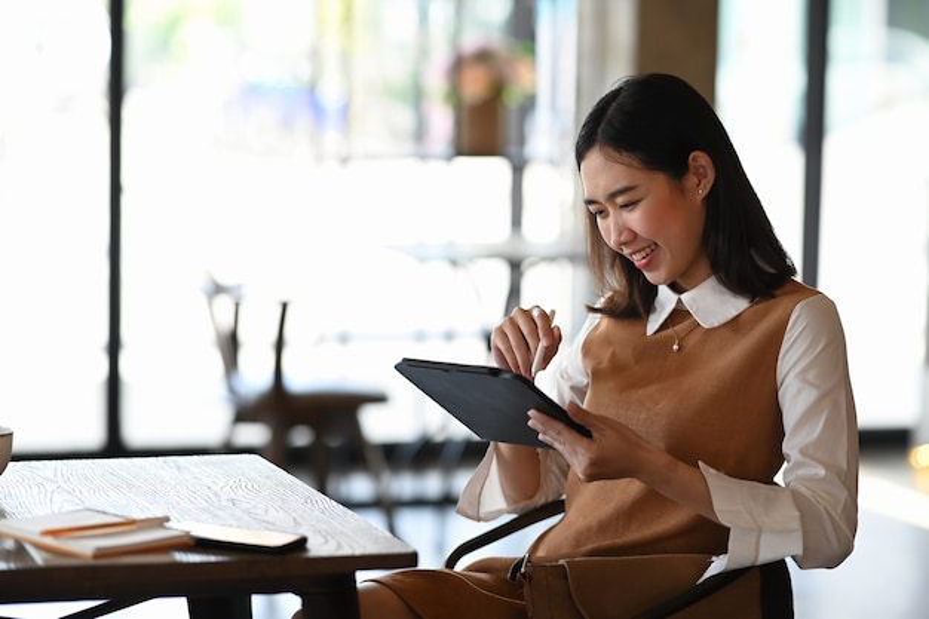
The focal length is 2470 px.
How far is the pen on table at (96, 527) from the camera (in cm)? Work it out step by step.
Edge pixels: (43, 535), (169, 519)
Real size ≈ 15.7 cm
Size in pixels = sqrt((169 - 43)^2 + (535 - 519)^2) = 127 px
Depth = focal length * real size / size in pixels = 2470 * 15.7 / 127 = 305.3 cm
